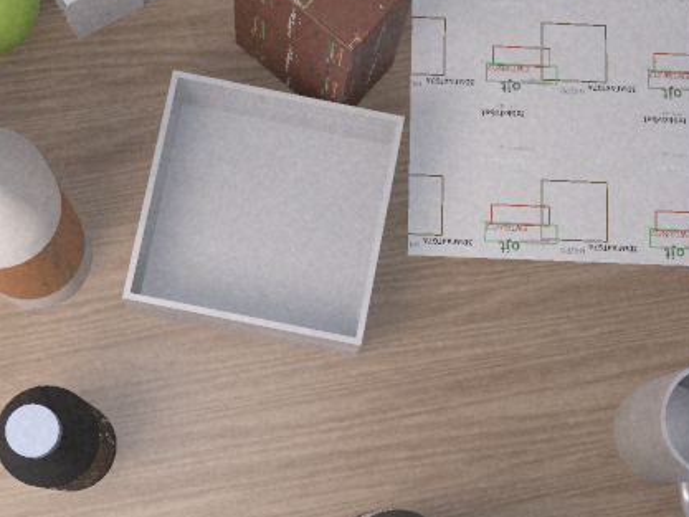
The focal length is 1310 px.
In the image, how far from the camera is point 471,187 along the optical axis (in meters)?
0.95

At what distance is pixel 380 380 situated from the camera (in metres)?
0.92

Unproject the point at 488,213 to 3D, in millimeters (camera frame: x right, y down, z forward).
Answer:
(104, -32, 947)

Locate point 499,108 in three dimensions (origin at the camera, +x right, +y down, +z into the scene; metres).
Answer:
(0.114, -0.110, 0.963)

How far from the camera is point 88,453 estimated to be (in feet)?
2.56

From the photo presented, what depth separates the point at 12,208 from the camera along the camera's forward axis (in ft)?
2.33

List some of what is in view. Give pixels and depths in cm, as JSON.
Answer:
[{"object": "bin", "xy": [263, 213], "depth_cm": 93.3}]

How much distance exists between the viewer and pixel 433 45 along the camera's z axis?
0.97 m

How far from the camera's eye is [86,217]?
36.49 inches

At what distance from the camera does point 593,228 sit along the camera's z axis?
3.117 feet

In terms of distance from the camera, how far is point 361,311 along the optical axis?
867 mm
